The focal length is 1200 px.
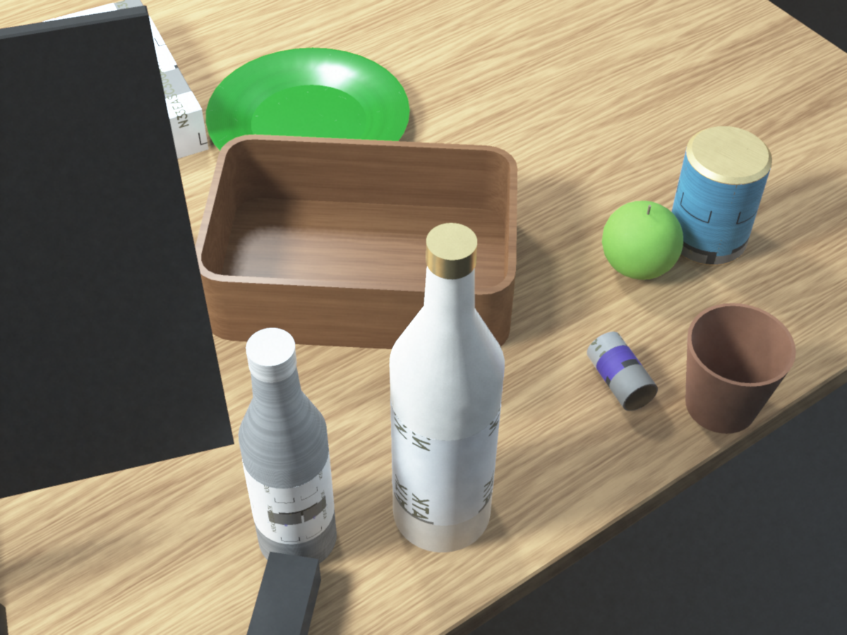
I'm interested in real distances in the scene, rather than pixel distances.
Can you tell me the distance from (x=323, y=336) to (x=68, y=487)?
242 mm

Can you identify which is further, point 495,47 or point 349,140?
point 495,47

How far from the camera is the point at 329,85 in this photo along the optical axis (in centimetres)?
125.7

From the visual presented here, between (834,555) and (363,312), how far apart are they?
979 millimetres

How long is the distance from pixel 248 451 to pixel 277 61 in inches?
23.36

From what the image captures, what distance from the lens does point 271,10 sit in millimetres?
1349

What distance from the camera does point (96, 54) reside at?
59.1 centimetres

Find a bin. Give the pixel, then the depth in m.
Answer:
[349,235], 1.119 m

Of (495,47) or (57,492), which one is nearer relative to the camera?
(57,492)

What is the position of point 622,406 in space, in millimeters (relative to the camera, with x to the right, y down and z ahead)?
(163, 73, 984)

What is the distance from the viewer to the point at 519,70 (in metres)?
1.28

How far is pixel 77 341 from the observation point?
73.9cm

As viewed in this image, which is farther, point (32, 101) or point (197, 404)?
point (197, 404)

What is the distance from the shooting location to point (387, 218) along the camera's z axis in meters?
1.13

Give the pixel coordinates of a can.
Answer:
[720, 192]

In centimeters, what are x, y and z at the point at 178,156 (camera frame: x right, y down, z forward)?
(-24.3, -15.9, 118.7)

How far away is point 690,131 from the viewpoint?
1222mm

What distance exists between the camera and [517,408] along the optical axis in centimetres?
99.5

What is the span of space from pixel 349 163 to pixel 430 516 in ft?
1.25
